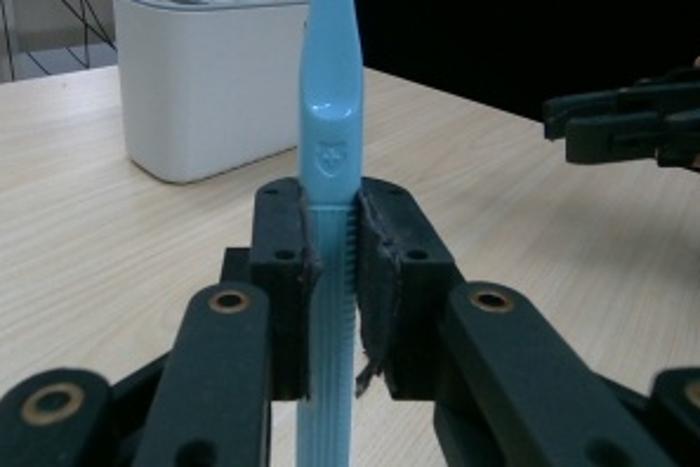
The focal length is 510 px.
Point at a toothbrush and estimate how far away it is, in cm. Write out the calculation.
Pixel: (331, 140)
Opposite edges: (299, 183), (358, 184)
Size in the image = √((358 − 299)² + (184 − 183)²) = 59 px
Actual size ≈ 1.0 cm
Depth = focal length × actual size / size in the image = 510 × 1.0 / 59 = 8.6 cm
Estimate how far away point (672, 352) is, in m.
0.245
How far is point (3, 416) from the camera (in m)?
0.053
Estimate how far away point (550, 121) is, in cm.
30.4
